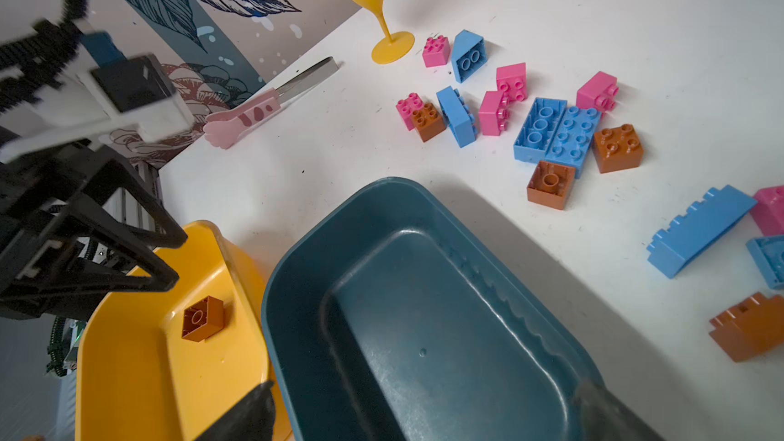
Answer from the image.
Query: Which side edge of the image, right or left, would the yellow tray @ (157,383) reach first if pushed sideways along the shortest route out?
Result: Left
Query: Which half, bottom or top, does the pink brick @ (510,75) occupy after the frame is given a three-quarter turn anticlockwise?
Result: Bottom
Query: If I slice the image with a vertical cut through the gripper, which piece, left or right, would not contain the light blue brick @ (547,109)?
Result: Left
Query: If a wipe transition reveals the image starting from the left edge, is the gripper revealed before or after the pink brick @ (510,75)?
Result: Before
